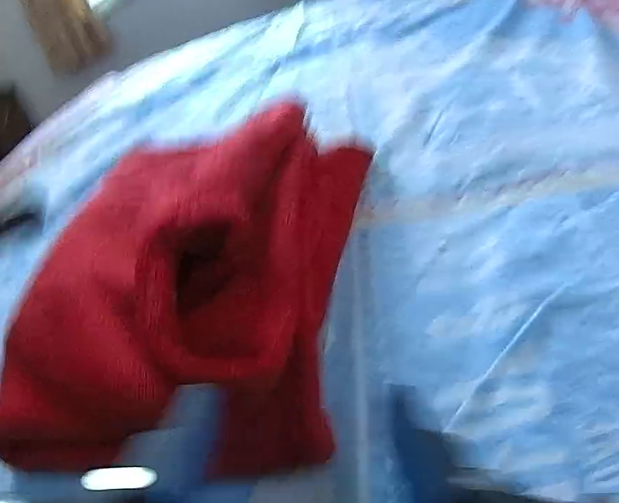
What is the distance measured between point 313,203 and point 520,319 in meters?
0.12

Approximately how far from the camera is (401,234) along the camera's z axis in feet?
0.76

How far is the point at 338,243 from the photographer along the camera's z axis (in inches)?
9.06

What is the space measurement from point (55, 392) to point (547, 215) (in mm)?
250

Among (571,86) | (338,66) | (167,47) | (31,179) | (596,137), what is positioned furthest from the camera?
(167,47)

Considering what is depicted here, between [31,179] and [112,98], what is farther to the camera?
[112,98]

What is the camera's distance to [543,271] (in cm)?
17.6

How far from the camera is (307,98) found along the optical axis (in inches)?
17.15

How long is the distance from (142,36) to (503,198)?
2272 millimetres

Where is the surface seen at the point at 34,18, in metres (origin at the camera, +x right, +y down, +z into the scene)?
(-1.439, -1.279, 1.730)

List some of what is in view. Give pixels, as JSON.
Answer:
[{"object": "garment", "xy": [178, 290]}]

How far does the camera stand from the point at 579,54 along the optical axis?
0.35 m

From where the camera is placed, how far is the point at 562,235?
0.19m

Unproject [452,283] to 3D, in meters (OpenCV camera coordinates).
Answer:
(0.065, 0.014, 0.191)

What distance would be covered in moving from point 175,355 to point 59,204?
1.300 feet

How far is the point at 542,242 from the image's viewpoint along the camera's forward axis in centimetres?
19.0

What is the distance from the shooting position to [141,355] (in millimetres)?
151

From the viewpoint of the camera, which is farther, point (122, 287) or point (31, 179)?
point (31, 179)
